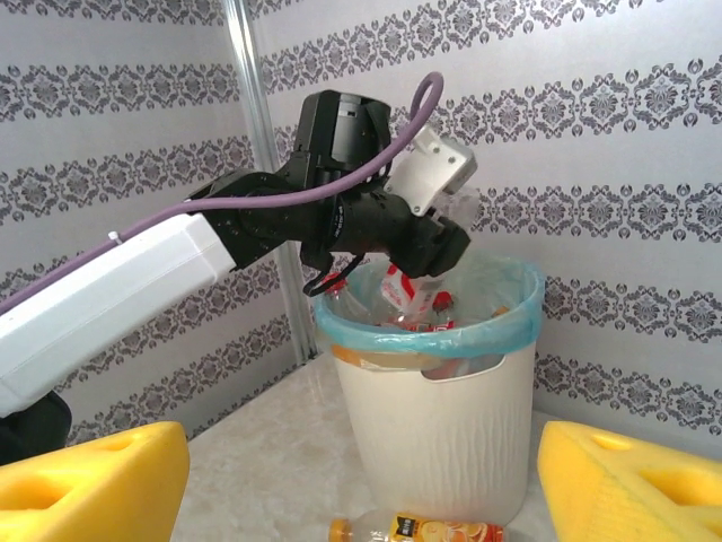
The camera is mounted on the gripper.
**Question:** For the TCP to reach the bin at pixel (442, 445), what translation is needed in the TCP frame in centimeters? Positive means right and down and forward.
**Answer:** (8.9, 30.3, 28.4)

